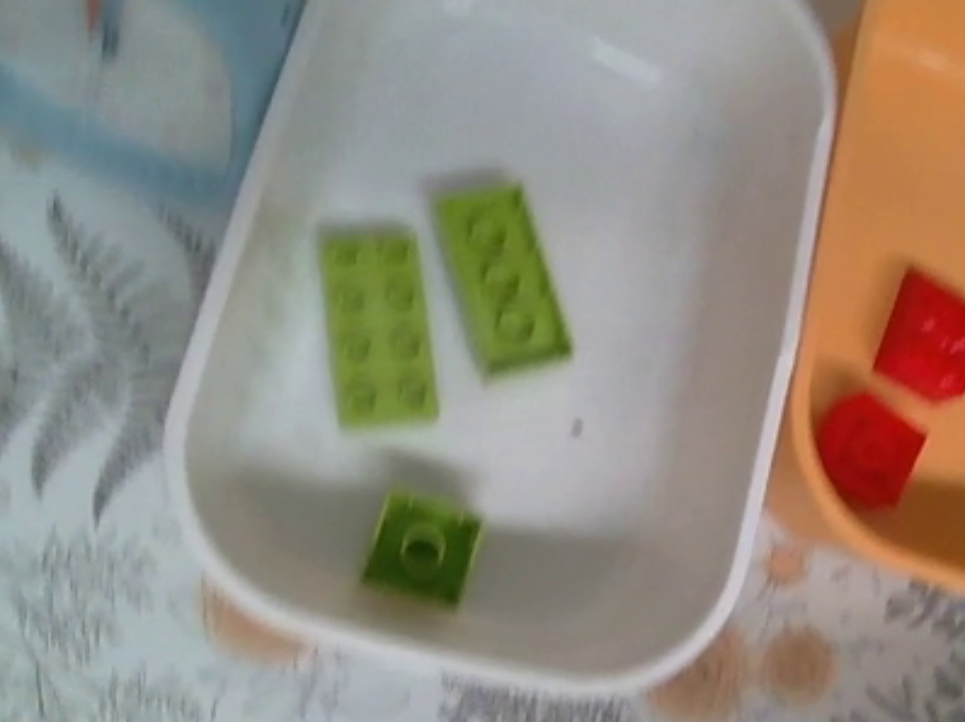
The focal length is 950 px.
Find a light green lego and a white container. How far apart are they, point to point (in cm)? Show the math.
Light green lego: pixel (515, 321), depth ≈ 32.1 cm
White container: pixel (580, 47), depth ≈ 34.5 cm
Offset across the image ≈ 10.7 cm
Depth offset = 34.5 - 32.1 = 2.4 cm
Total distance = √(offset across the image² + depth offset²) = √(10.7² + 2.4²) = 11.0 cm
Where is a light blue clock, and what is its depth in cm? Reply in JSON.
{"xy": [115, 23], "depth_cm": 24.5}
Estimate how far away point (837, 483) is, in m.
0.345
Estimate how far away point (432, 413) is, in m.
0.307
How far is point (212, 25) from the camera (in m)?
0.235
